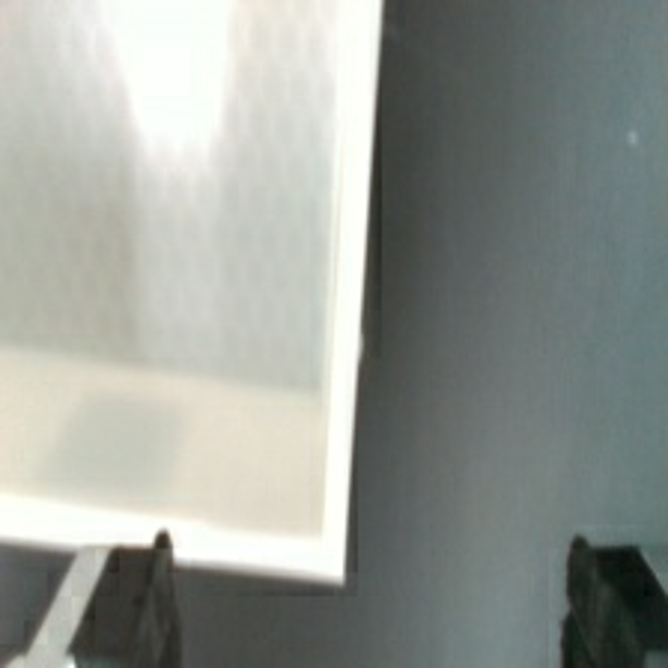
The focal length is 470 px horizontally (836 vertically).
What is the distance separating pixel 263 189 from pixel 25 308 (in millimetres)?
68

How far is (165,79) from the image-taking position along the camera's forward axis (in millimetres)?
118

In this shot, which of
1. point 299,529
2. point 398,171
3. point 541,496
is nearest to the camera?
point 299,529

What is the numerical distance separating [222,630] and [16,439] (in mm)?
69

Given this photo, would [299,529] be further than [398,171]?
No

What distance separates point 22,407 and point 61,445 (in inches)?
0.69

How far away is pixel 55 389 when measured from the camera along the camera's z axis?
12.7 cm

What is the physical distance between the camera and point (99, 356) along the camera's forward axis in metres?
0.131

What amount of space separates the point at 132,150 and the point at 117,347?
31 millimetres

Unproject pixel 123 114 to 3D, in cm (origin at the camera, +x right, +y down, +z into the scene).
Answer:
(-5.4, -3.0, 11.9)

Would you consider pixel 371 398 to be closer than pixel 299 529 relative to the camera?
No

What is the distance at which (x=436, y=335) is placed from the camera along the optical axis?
134mm

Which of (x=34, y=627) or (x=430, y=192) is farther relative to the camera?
(x=34, y=627)

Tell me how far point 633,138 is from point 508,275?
37 millimetres

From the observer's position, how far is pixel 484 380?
0.138 m

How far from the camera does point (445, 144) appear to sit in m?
0.124

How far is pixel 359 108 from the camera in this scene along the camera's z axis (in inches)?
3.27

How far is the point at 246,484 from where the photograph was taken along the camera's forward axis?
0.110m

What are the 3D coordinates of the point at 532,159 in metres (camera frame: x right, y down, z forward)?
(0.051, -0.025, 0.125)

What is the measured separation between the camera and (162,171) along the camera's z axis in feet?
0.401

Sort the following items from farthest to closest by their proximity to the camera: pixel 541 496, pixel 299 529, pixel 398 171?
pixel 541 496
pixel 398 171
pixel 299 529

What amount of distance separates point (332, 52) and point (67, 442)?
83 mm

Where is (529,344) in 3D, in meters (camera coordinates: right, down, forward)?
(0.055, 0.003, 0.136)
